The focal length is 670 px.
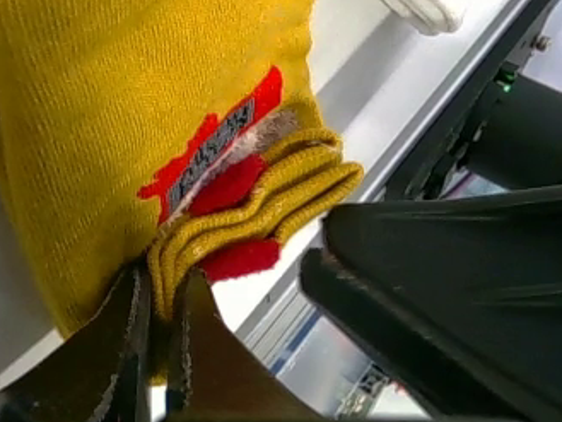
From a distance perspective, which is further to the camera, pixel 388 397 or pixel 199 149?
pixel 388 397

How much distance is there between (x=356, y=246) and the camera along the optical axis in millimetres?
163

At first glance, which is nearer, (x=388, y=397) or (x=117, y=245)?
(x=117, y=245)

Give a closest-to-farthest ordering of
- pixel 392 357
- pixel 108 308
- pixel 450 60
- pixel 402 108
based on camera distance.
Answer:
pixel 108 308 < pixel 392 357 < pixel 402 108 < pixel 450 60

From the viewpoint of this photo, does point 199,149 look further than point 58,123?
Yes

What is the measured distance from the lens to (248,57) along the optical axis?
0.125 meters

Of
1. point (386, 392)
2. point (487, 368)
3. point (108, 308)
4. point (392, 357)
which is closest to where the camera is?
point (108, 308)

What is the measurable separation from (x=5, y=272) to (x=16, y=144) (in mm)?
37

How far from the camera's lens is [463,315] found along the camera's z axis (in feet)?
0.523

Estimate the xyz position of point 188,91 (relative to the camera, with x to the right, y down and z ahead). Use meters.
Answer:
(-0.016, -0.020, 0.113)

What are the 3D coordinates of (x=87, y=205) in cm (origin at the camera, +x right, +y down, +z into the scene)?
(-3.0, -0.1, 10.3)

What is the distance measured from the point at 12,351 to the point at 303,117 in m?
0.085

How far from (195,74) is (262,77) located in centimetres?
2.9

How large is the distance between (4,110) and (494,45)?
1.180 feet

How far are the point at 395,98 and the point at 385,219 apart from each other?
5.02 inches

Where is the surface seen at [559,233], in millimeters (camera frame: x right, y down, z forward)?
(67, 5, 172)

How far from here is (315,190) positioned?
0.534 feet

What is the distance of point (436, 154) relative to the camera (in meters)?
0.364

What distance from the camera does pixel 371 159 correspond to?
0.301 m

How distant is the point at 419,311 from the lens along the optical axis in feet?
0.520

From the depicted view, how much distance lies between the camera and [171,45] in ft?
0.336

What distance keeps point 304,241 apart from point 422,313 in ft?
0.393

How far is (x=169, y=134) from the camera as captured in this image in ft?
0.377
